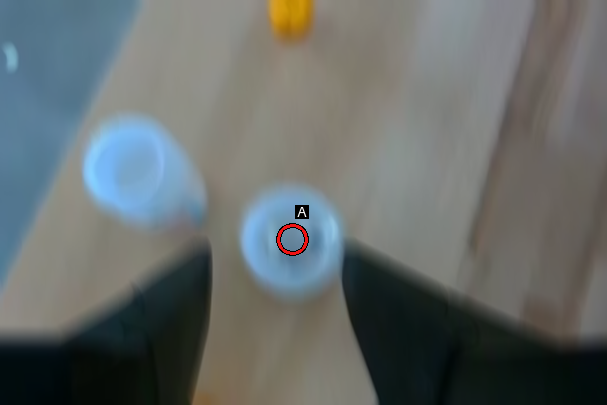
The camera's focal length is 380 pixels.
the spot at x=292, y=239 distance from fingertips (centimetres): 6.0
